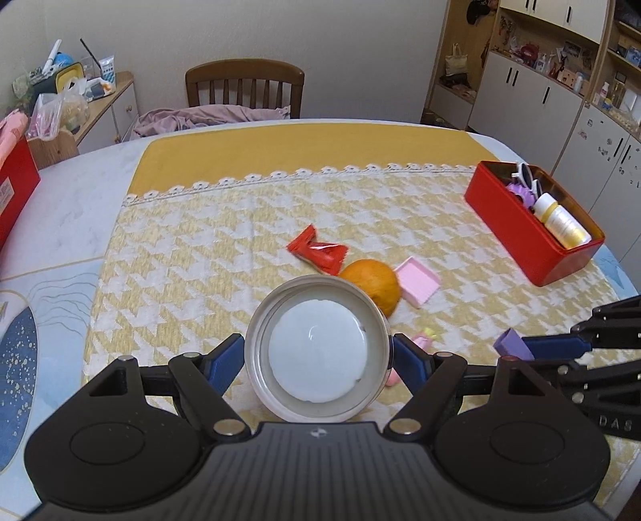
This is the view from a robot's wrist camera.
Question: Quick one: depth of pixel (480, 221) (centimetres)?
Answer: 37.2

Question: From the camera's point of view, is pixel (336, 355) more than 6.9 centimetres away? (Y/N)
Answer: Y

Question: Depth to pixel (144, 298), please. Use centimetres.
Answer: 24.8

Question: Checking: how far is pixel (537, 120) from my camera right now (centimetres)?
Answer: 159.6

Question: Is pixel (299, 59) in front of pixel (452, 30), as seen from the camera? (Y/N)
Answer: Y

